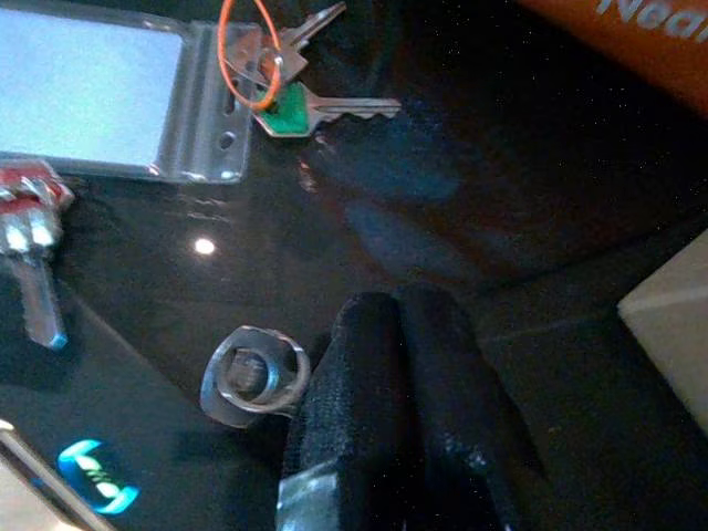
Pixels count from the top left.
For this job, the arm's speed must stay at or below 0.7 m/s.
Question: Which one is less deep in the scene, point (238, 185) or point (115, 440)? Answer in a sentence.
Answer: Of point (238, 185) and point (115, 440), the one in front from the camera's view is point (115, 440).

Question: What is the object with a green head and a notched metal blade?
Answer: A key

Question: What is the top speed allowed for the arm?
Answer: The arm's top allowed speed is 0.7 m/s.

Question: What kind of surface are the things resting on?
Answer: A dark, shiny surface

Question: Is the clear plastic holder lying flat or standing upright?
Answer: The clear plastic holder is lying flat.

